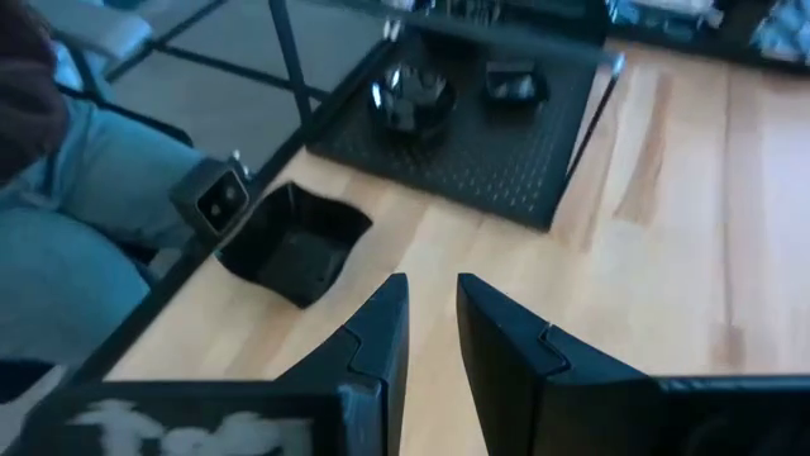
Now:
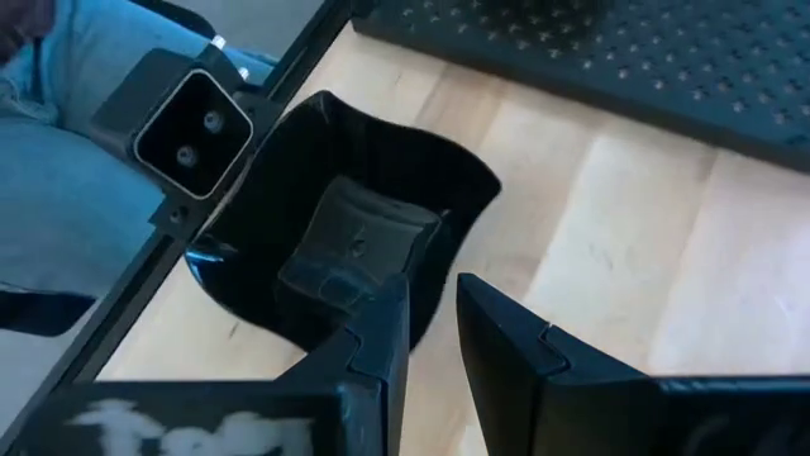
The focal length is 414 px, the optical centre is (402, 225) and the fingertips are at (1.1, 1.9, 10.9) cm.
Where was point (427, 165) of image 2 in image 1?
[341, 218]
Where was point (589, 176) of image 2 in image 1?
[423, 227]
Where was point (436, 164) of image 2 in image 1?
[345, 217]
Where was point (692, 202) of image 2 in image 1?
[471, 237]
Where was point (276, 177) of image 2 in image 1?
[262, 222]
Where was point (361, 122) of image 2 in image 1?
[309, 198]
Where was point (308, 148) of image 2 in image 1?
[279, 208]
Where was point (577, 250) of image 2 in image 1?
[415, 262]
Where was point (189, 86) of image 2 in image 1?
[223, 176]
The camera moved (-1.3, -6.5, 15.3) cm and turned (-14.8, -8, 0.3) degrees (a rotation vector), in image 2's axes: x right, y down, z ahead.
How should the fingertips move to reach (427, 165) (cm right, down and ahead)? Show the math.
In image 1: (341, 218)
Lens distortion: small
Without the rotation = (341, 218) rotated by (14.8, 8, -0.3) degrees = (398, 109)
Parallax in y = 109 - 165 = -56 px
Pixels from centre = 109 - 225 = -116 px
Depth = (focal length * move down - pixels from centre * move ahead) / parallax = (414 * (-6.5) - (-116) * 15.3) / (-56) = (-2691 - (-1774.8)) / (-56) = -916.2 / (-56) = 16.4 cm
Right of the camera = (x - centre x) * depth / focal length = (427 - 402) * 16.4 / 414 = 1.0 cm
Down from the camera = (y - centre y) * depth / focal length = (165 - 225) * 16.4 / 414 = -2.4 cm
Offset = (right, down, depth) - fingertips = (1.0, -2.4, 16.4) - (1.1, 1.9, 10.9) = (-0.1, -4.3, 5.5) cm
Between the fingers? no
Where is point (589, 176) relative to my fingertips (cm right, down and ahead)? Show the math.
In image 1: (423, 227)
Lens distortion: small
Without the rotation = (423, 227) rotated by (14.8, 8, -0.3) degrees = (484, 116)
Parallax in x = 484 - 589 = -105 px
Pixels from centre = 484 - 402 = 82 px
Depth = (focal length * move right - pixels from centre * move ahead) / parallax = (414 * (-1.3) - 82 * 15.3) / (-105) = (-538.2 - 1254.6) / (-105) = -1792.8 / (-105) = 17.1 cm
Right of the camera = (x - centre x) * depth / focal length = (589 - 402) * 17.1 / 414 = 7.7 cm
Down from the camera = (y - centre y) * depth / focal length = (176 - 225) * 17.1 / 414 = -2.0 cm
Offset = (right, down, depth) - fingertips = (7.7, -2.0, 17.1) - (1.1, 1.9, 10.9) = (6.6, -3.9, 6.2) cm
Between the fingers? no
